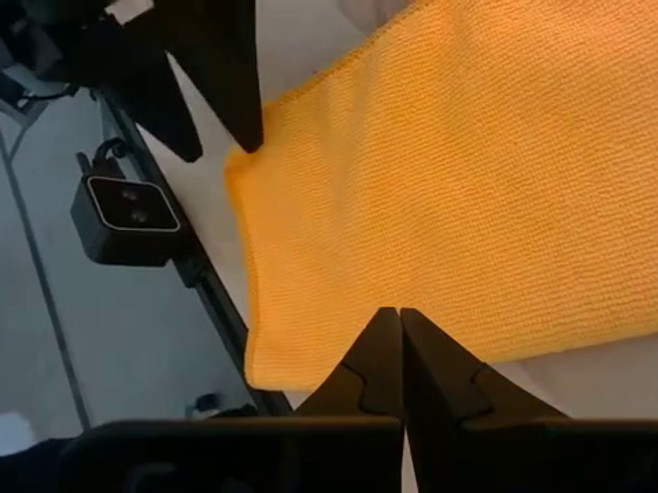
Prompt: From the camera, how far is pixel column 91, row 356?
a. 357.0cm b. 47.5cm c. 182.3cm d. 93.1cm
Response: c.

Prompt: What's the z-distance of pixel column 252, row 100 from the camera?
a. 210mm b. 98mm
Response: a.

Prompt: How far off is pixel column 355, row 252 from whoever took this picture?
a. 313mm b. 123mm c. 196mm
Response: c.

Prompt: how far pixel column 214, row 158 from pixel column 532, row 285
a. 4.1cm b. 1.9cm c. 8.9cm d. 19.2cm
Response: d.

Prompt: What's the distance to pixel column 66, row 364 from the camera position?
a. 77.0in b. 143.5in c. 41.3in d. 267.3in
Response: a.

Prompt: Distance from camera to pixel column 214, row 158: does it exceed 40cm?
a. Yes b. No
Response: b.

